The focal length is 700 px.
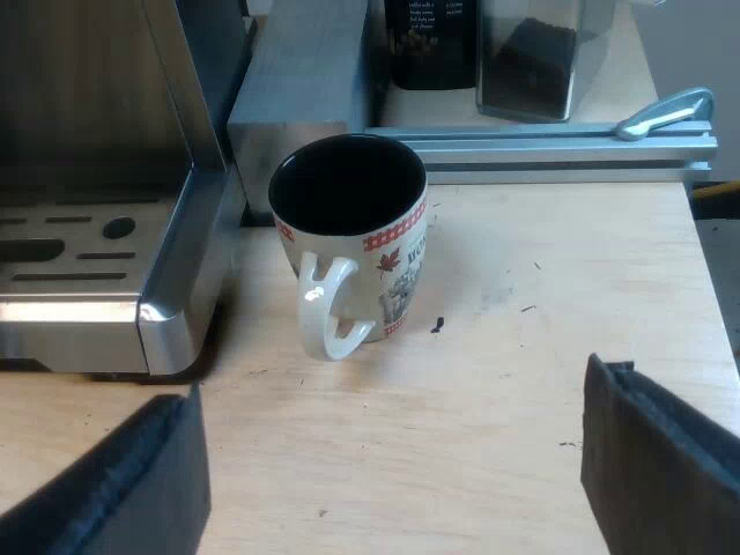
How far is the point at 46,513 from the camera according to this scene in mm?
72

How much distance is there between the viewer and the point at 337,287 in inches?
13.44

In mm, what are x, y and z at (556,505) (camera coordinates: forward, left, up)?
(342, -85, -104)

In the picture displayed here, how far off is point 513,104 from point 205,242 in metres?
0.274

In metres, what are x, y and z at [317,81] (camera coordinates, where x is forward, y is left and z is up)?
(0.474, 0.042, 0.140)

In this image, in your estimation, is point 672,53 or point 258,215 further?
point 672,53

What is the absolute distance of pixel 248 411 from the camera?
394 millimetres

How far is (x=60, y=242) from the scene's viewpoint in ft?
1.375

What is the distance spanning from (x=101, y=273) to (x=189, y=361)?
0.227ft

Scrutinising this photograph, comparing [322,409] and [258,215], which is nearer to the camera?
[322,409]

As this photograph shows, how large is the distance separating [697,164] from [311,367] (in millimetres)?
300

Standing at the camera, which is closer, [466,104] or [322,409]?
[322,409]

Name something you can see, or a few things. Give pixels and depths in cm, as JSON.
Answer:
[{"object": "metal block", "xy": [295, 81], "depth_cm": 47.6}, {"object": "metal lever", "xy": [665, 112], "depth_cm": 48.2}, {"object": "white mug", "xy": [350, 243], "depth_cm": 33.9}]

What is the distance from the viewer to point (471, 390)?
0.392 m

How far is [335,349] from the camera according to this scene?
368 mm

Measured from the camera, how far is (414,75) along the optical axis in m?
0.593

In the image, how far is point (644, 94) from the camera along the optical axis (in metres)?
0.568

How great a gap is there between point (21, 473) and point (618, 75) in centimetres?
52.1
